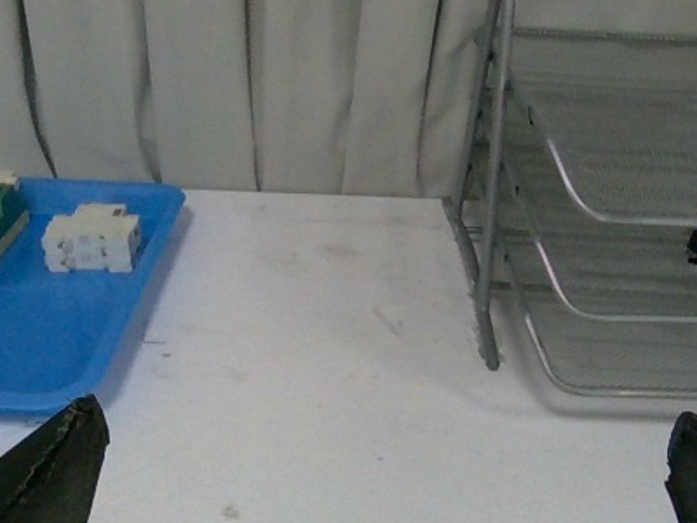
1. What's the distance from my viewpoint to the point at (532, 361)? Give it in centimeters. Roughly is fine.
That's 53 centimeters.
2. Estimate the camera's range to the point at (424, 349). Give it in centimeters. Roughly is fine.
About 54 centimeters.
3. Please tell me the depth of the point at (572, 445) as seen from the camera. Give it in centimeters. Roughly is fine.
Around 46 centimeters.
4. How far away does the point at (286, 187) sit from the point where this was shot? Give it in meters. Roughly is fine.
I'd say 0.76 meters.
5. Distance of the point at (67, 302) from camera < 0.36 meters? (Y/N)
N
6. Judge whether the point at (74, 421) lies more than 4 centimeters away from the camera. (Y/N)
Y
